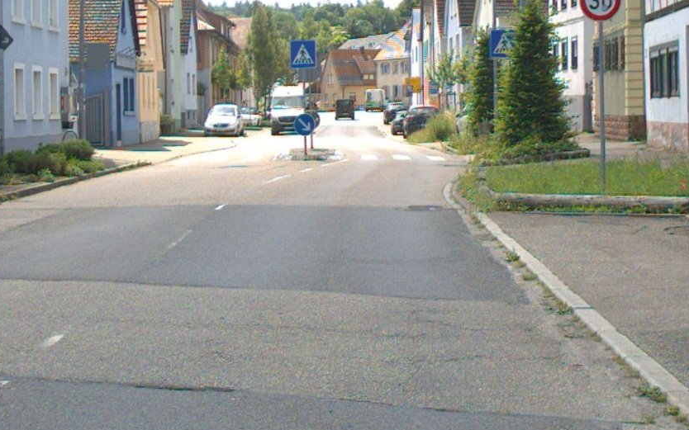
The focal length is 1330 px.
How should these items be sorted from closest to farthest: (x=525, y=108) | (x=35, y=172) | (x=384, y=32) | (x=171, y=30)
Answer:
(x=35, y=172) < (x=525, y=108) < (x=384, y=32) < (x=171, y=30)

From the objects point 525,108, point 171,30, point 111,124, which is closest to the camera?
point 525,108

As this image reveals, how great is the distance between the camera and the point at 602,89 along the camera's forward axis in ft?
156

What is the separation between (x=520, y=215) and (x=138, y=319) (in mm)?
9765

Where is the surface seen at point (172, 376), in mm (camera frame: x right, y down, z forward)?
(-975, 868, 7674)

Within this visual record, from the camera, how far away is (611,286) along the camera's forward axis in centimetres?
1118

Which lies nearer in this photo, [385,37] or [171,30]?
[385,37]

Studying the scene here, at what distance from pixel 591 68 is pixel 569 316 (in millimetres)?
44242

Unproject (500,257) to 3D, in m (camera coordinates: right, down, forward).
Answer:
(1.60, 0.41, 13.77)

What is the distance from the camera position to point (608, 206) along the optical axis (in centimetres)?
1794

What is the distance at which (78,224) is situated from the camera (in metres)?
17.5

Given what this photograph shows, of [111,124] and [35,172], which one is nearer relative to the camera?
[35,172]

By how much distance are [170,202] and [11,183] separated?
5.90m

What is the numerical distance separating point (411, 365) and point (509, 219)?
997cm

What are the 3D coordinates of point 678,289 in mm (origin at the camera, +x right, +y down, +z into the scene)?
(2679, 563, 10755)

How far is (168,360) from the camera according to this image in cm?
816

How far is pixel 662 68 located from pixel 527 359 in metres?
29.0

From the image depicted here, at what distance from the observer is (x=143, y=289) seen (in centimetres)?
1120

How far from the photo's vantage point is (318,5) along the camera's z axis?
3701 cm

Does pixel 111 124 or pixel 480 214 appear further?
pixel 111 124

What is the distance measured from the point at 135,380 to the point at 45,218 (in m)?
11.7

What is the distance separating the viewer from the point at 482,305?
34.0 ft

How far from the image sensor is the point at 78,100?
136ft
